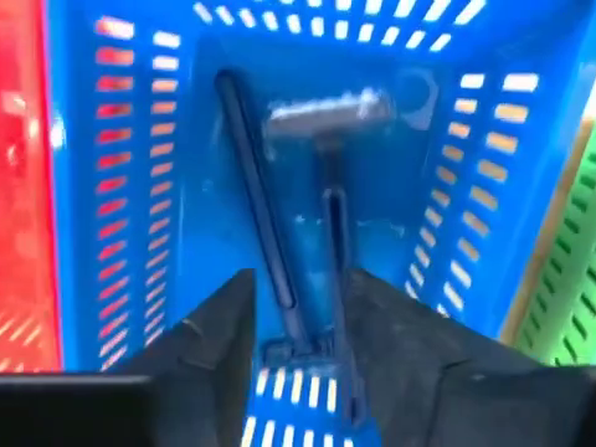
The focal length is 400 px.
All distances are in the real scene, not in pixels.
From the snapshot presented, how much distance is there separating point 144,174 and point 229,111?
36 mm

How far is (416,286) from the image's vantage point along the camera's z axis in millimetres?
144

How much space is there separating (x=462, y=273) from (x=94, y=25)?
0.377ft

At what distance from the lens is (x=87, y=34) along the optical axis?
0.096 m

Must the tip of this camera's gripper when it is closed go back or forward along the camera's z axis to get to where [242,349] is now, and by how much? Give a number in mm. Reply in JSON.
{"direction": "back", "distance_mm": 31}

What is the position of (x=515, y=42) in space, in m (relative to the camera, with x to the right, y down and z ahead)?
(0.049, -0.041, 0.094)

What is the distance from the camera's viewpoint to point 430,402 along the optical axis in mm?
63

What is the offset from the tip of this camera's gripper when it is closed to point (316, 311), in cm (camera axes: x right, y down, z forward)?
(0.4, 1.6, 5.3)

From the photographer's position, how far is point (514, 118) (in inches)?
3.79

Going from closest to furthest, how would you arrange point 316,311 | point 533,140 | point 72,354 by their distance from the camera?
point 533,140 < point 72,354 < point 316,311

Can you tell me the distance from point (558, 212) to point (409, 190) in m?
0.047

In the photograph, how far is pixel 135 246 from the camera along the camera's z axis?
0.135 metres

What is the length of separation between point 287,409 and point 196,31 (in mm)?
140

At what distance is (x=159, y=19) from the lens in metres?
0.115

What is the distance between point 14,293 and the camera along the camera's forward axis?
0.181 m

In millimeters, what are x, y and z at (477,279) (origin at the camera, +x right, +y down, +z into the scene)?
(45, 14, 103)

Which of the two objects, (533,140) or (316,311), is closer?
(533,140)

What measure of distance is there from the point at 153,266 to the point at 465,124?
11.5 centimetres

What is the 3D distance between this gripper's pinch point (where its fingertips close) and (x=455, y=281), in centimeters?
4.1

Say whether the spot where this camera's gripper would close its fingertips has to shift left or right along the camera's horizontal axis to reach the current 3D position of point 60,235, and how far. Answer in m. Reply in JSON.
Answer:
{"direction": "left", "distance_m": 0.068}

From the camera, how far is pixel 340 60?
131 millimetres

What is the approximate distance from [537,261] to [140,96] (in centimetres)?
14.1

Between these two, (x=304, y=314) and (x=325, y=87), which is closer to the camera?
(x=325, y=87)

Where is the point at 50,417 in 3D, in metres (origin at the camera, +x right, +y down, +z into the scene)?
(-0.021, 0.017, 0.033)

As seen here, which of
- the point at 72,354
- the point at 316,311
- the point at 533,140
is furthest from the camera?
the point at 316,311

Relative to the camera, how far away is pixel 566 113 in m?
0.081

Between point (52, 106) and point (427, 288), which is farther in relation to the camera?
point (427, 288)
